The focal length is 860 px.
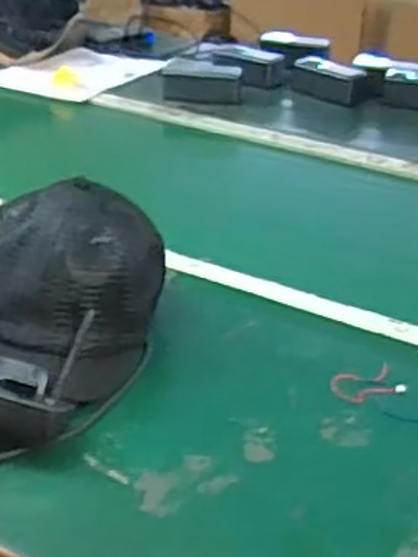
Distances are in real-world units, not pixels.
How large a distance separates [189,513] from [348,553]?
0.117 metres

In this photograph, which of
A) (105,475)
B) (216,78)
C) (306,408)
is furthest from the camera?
(216,78)

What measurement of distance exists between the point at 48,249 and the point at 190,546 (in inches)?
10.69

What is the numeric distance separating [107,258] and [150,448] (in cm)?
16.4

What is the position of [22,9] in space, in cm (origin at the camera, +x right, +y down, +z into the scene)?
(-35.6, -51.4, 170.7)

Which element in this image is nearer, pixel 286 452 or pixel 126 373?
pixel 286 452

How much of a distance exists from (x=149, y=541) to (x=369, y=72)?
1128 mm

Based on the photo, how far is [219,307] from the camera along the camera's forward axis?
87.6cm

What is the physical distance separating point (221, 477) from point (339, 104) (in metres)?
1.044

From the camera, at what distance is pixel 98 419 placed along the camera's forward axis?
697 mm

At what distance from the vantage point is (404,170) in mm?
1250

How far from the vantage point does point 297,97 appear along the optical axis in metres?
1.580

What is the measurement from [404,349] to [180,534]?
1.036 feet

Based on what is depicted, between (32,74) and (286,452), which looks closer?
(286,452)

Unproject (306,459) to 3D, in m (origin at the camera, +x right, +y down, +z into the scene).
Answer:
(0.075, 0.141, 0.654)

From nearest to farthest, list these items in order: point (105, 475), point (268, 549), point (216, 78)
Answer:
point (268, 549) → point (105, 475) → point (216, 78)

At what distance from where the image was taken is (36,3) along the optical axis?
1739mm

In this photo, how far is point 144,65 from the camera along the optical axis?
170.8 cm

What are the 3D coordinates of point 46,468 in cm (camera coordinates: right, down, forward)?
(-12.2, 14.3, 64.3)

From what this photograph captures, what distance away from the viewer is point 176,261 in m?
0.961

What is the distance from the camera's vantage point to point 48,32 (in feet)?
5.652

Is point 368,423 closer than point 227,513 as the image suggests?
No

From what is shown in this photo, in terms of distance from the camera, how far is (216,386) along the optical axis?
73.9cm
